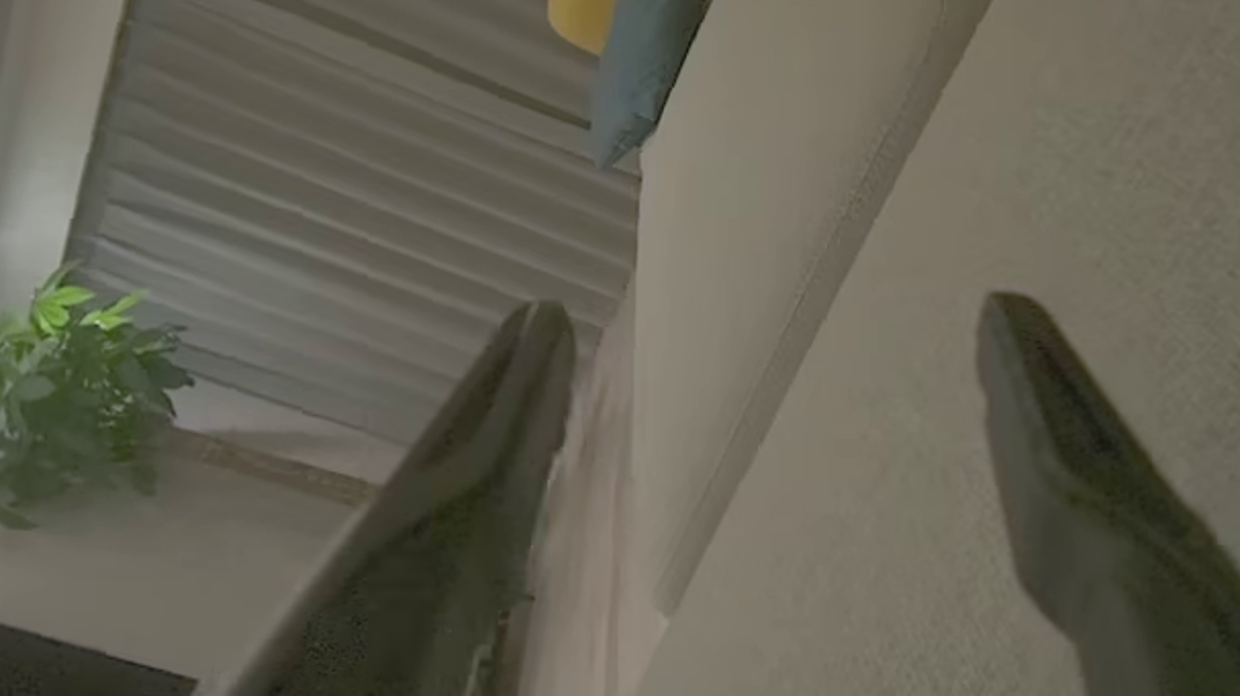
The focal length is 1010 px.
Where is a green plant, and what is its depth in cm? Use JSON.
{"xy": [66, 394], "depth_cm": 317.4}
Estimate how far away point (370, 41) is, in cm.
371.9
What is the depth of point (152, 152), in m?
3.781
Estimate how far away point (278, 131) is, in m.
3.793
